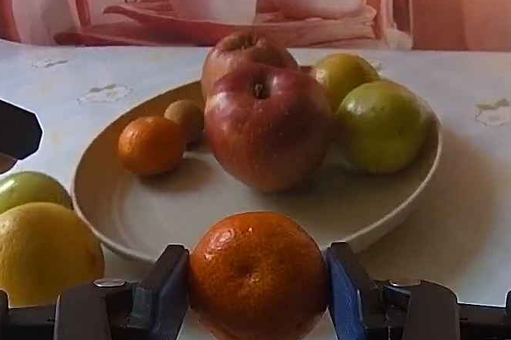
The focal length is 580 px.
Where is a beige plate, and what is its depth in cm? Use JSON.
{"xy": [136, 217], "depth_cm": 29.5}
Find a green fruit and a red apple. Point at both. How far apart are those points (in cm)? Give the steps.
Green fruit: at (25, 187), depth ≈ 26.2 cm
Red apple: at (268, 124), depth ≈ 26.0 cm
Gap across the image ≈ 12.2 cm
Depth gap = 26.2 - 26.0 = 0.2 cm
Distance = sqrt(gap across the image^2 + depth gap^2) = sqrt(12.2^2 + 0.2^2) = 12.2 cm
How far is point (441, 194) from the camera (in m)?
0.28
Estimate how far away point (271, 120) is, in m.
0.26
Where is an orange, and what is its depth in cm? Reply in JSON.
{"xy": [255, 273], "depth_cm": 12.4}
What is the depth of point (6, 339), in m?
0.08
